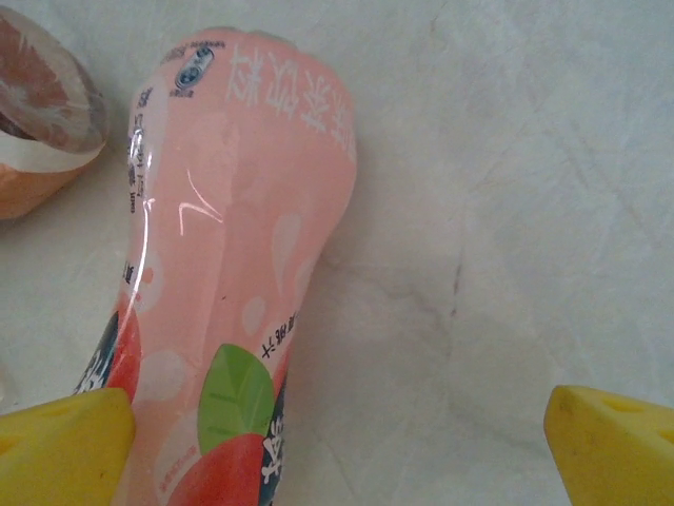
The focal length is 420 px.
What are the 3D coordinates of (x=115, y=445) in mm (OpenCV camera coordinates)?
(-46, 40, 87)

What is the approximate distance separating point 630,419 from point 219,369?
0.273 feet

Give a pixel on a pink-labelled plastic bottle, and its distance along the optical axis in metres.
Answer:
(222,274), 0.096 metres

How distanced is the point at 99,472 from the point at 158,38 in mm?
163

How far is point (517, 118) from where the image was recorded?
0.139m

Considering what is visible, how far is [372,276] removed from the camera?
5.74 inches

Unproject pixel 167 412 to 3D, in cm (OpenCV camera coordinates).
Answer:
(-3.8, 3.6, 9.4)

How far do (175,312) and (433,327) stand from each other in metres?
0.084

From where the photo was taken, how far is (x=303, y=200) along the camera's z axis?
0.105m

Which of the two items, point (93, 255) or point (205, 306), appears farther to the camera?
point (93, 255)

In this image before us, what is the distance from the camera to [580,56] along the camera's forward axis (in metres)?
0.137

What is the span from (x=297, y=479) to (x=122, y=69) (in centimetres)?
17.8

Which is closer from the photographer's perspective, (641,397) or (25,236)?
(641,397)

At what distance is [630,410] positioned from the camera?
7.7 centimetres

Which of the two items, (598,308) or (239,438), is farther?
(598,308)

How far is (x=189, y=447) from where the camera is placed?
0.095 meters

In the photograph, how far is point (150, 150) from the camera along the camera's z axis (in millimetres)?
99

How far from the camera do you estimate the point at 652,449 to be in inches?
2.51
